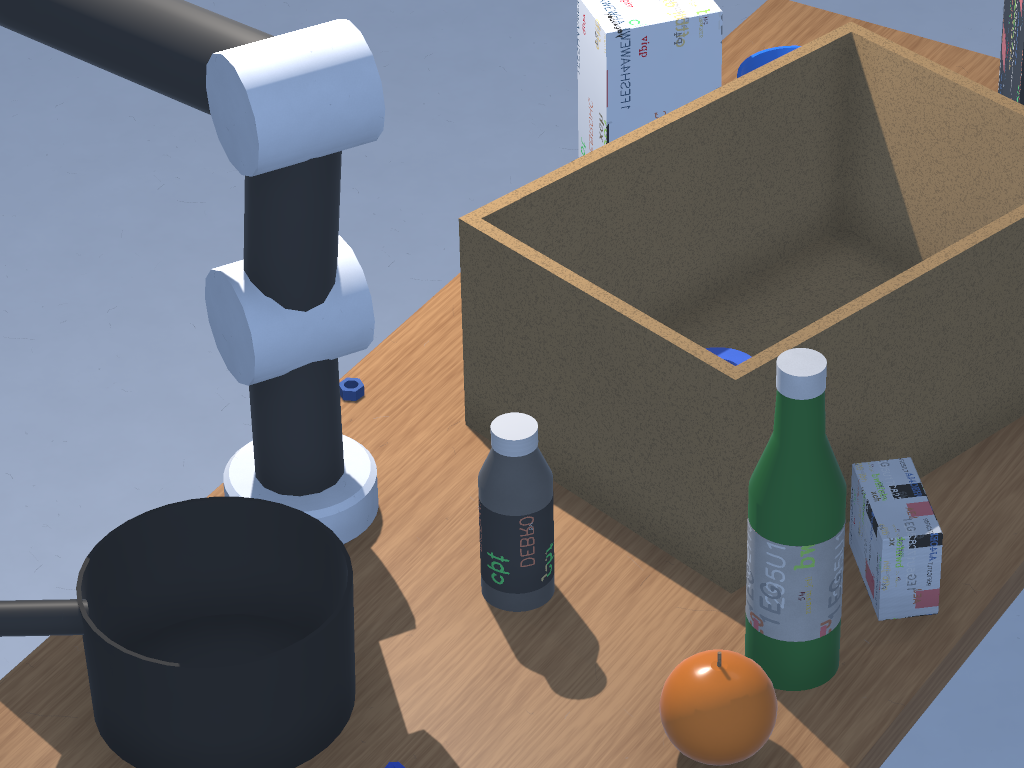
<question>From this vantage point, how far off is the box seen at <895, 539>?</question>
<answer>about 231 cm</answer>
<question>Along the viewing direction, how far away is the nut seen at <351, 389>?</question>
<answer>about 255 cm</answer>
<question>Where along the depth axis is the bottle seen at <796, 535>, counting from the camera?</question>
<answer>about 222 cm</answer>
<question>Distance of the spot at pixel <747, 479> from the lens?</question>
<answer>about 233 cm</answer>
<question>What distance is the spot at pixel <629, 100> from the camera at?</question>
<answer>about 268 cm</answer>
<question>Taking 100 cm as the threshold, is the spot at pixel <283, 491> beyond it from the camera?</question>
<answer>yes</answer>
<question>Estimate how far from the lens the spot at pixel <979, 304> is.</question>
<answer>about 243 cm</answer>
